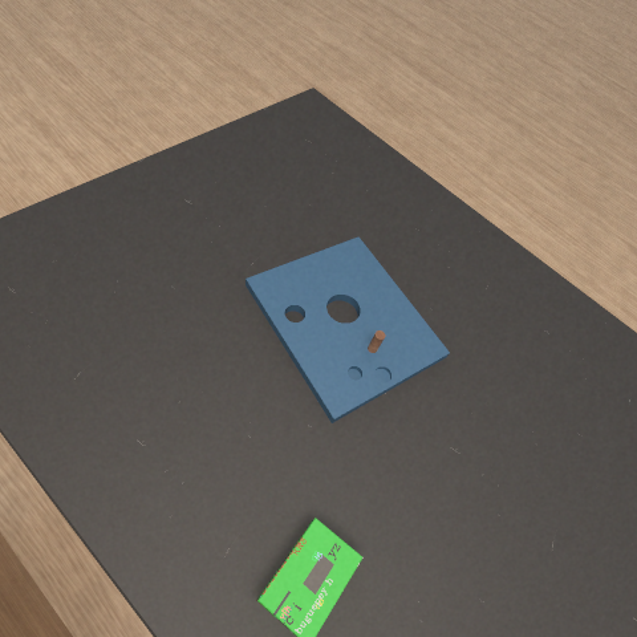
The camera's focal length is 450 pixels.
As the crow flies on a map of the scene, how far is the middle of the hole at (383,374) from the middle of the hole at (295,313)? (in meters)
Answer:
0.12
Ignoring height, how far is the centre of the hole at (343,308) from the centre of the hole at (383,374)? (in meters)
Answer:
0.09
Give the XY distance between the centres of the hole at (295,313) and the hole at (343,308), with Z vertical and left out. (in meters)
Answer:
0.06
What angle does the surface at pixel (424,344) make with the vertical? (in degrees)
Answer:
90
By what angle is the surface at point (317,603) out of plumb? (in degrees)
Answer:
90
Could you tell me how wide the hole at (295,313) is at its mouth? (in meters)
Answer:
0.02
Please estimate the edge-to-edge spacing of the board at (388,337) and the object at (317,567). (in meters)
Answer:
0.09
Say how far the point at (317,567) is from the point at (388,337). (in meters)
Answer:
0.24
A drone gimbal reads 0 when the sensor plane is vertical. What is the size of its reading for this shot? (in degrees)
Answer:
57
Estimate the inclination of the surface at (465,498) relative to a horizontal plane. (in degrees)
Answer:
0
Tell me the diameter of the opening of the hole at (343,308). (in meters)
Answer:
0.04
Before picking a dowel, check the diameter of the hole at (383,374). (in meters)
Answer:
0.02
